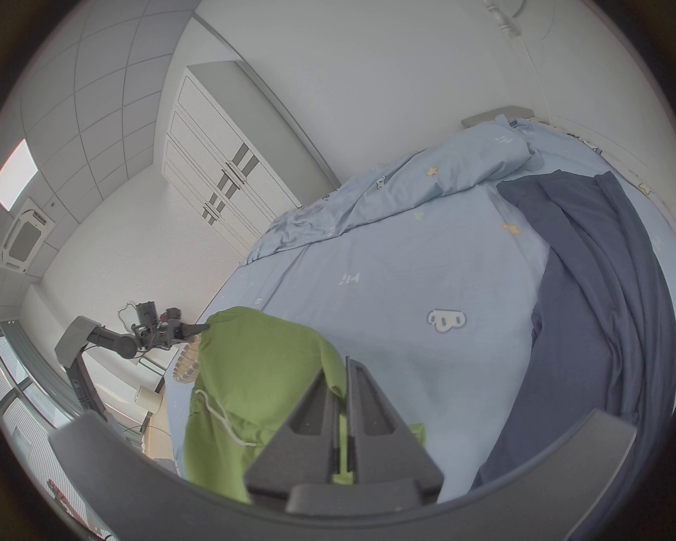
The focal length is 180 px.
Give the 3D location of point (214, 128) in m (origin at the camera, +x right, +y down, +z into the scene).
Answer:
(-0.931, -1.077, 0.992)

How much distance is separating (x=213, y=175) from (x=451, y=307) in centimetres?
198.6

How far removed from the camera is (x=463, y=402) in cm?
14.0

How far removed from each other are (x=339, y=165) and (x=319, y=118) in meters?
0.431

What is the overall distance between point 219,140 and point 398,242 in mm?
1562

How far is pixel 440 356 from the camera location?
19.1cm

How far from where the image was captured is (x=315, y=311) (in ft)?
1.306

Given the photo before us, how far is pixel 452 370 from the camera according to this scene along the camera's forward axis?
172mm

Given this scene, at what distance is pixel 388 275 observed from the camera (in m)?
0.344

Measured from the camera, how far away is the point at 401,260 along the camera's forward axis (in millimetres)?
351

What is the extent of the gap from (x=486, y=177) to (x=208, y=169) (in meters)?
1.985

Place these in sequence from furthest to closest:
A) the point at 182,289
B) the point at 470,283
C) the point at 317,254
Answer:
the point at 182,289
the point at 317,254
the point at 470,283

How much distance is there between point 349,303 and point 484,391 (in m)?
0.262

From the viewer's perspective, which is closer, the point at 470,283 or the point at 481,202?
the point at 470,283

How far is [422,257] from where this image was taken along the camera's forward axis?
32.1cm

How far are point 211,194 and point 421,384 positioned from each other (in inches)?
87.38

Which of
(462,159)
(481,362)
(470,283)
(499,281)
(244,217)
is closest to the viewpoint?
(481,362)

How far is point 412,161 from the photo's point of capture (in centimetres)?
52.5

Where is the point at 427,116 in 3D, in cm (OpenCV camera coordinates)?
(61.9, -105.5, 93.1)

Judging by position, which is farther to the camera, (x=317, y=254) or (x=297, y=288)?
(x=317, y=254)

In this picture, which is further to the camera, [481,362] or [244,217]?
[244,217]

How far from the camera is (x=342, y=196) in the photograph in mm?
713

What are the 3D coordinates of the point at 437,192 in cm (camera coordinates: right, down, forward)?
(25.9, -20.1, 41.0)
